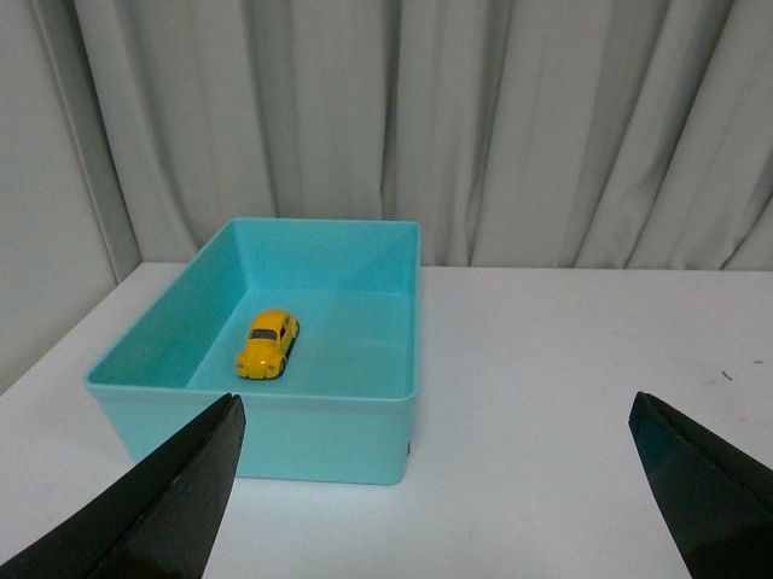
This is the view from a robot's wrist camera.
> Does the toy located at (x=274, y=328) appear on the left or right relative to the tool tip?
Left.
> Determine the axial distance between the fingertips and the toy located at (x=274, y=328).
32.9 centimetres.
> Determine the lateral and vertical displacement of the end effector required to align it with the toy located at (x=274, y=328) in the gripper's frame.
12.1 centimetres left and 20.2 centimetres down.
